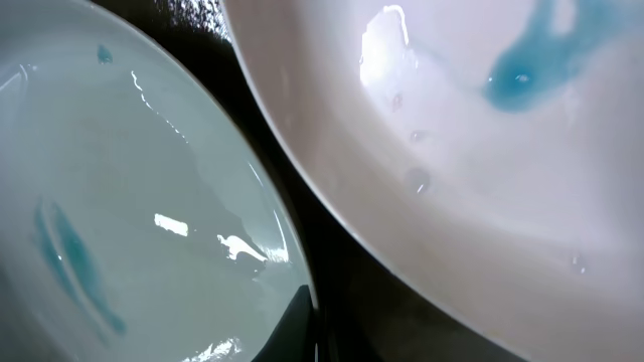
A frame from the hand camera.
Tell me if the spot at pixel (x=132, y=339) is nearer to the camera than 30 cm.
yes
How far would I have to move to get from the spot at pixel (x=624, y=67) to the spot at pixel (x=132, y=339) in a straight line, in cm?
17.5
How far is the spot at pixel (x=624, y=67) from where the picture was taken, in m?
0.067
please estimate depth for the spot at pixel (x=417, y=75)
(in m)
0.073
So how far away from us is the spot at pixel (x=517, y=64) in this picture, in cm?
6.8
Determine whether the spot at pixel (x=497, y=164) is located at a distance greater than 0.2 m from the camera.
no
